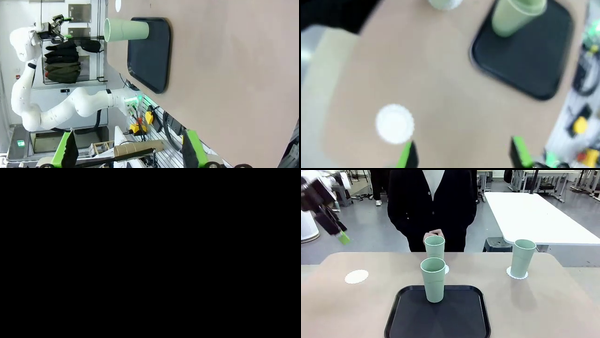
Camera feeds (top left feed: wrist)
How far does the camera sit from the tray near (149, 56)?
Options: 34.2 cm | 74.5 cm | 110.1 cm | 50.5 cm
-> 74.5 cm
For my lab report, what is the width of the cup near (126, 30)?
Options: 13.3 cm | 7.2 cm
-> 7.2 cm
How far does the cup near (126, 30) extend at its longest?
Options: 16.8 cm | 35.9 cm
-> 16.8 cm
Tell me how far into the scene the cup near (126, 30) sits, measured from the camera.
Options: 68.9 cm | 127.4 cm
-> 68.9 cm
